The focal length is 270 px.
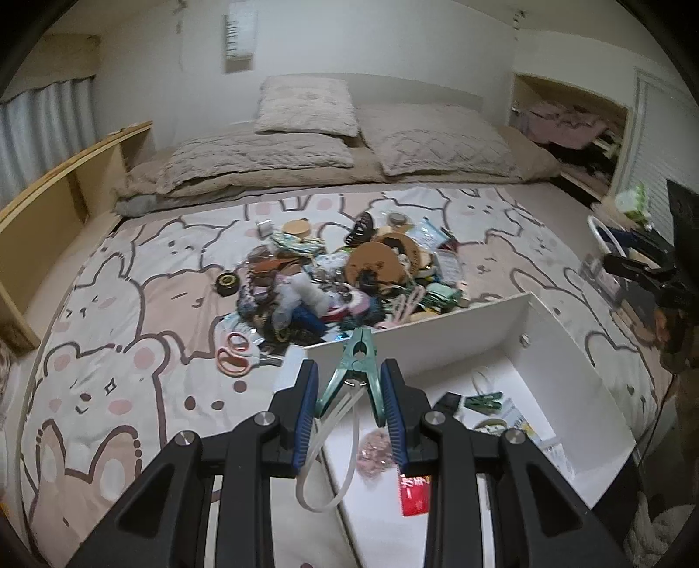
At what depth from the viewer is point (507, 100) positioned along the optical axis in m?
1.09

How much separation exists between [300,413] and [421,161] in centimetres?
99.7

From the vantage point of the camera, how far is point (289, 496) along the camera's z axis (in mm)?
232

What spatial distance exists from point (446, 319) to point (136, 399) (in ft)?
1.43

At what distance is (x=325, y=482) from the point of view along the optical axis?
249mm

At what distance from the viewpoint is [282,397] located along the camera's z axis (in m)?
0.09

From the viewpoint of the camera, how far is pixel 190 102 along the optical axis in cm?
80.0

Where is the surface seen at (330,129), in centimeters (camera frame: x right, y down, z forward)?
(-6.2, -63.3, 85.7)

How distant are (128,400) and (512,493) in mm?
445

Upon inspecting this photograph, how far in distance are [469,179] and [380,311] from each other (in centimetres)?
85.1

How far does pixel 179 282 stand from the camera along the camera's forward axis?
47.9 cm

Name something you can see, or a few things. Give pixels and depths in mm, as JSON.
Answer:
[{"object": "green clamp", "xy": [356, 362], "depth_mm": 123}]

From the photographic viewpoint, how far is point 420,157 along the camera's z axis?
2.823ft

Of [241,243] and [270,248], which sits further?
[241,243]

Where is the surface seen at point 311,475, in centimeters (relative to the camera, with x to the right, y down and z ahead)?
(-4.0, 19.8, 25.4)

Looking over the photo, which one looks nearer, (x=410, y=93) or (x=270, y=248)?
(x=270, y=248)

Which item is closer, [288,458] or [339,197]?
[288,458]

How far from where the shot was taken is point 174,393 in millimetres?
308
